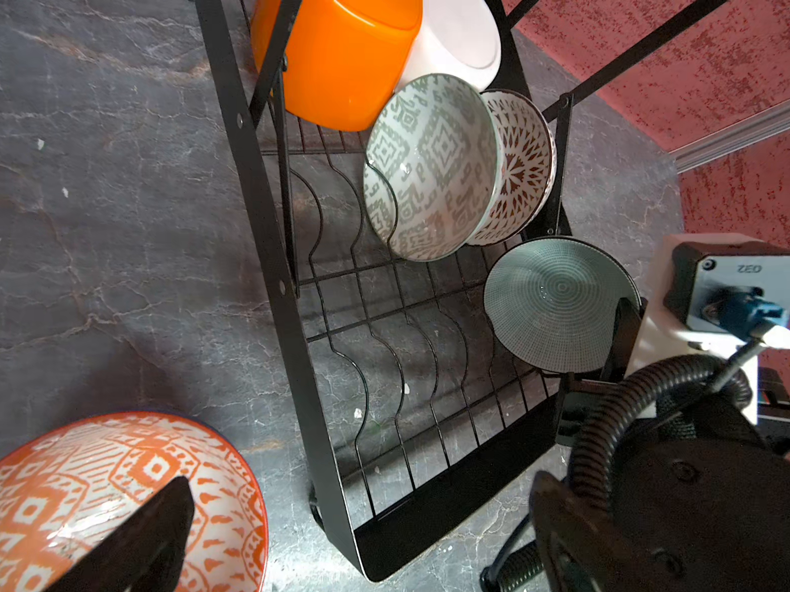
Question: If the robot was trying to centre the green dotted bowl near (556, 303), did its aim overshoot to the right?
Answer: no

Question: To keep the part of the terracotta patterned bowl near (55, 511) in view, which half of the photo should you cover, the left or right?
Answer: right

